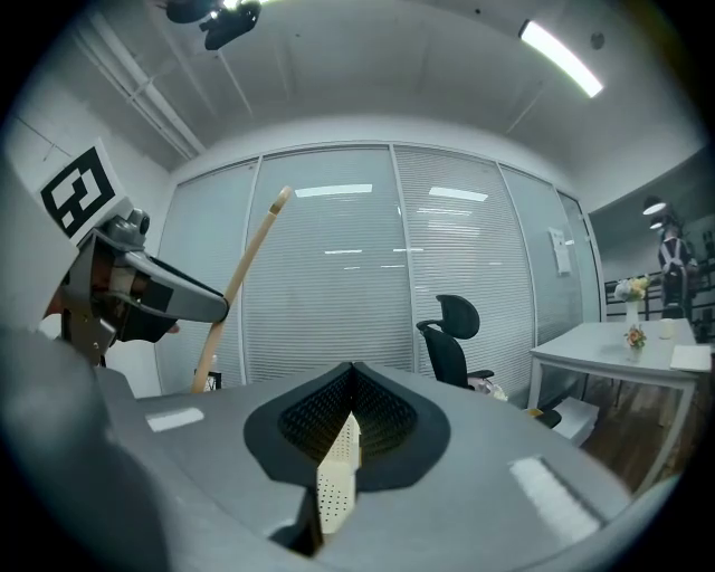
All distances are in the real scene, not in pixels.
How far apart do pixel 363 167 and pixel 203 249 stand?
1.342 metres

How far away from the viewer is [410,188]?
3.474ft

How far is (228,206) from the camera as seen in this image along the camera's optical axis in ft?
3.478

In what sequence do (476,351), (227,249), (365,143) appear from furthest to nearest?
1. (365,143)
2. (227,249)
3. (476,351)

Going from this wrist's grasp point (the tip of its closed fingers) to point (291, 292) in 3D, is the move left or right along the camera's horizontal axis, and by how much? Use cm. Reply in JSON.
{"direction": "left", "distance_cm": 37.6}

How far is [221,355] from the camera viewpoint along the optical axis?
0.904 meters

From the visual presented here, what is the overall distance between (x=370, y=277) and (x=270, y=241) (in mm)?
676

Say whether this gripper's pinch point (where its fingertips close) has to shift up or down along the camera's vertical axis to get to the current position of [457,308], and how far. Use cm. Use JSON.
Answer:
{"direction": "down", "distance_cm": 4.7}

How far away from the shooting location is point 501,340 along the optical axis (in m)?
0.912

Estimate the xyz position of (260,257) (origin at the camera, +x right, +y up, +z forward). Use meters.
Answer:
(-0.608, 0.163, 1.000)

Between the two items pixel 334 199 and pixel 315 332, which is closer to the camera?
pixel 315 332

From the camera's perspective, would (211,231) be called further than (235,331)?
Yes

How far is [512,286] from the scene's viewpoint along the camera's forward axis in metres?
0.964

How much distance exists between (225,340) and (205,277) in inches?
18.73

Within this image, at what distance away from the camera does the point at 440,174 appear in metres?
1.084

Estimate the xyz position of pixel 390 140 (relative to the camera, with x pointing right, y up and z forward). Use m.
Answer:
(0.288, 1.177, 1.136)

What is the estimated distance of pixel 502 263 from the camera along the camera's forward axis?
3.241ft

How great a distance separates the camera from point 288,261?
994mm

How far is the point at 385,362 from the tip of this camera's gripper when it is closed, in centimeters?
91.5

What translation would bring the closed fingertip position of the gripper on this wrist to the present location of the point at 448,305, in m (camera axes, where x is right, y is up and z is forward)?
(0.388, -0.040, 0.533)

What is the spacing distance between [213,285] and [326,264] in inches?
32.30

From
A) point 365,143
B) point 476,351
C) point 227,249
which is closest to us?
point 476,351

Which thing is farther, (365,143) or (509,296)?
(365,143)

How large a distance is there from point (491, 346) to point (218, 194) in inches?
92.37

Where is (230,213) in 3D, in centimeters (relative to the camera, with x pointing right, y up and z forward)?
(-93.6, 51.7, 104.9)

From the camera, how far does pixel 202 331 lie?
923 millimetres

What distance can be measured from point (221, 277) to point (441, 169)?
5.927 feet
